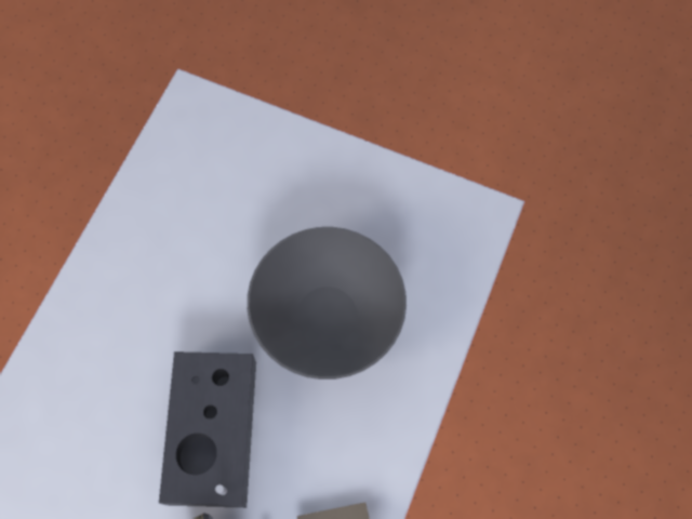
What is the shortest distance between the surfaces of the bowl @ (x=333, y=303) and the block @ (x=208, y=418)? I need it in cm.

1.6

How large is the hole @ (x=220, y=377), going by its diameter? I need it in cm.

2.0

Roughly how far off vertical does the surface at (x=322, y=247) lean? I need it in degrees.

29

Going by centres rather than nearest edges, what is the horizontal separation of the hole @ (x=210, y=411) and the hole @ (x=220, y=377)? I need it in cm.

4.0

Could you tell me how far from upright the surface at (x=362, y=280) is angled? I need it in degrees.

47

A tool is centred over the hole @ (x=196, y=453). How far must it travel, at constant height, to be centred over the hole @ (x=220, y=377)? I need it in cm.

8.7

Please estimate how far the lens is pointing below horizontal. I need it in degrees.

70

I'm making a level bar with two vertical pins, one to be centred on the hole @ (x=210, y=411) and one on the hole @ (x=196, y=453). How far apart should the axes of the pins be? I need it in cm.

4.7

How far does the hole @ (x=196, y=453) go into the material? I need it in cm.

3.0

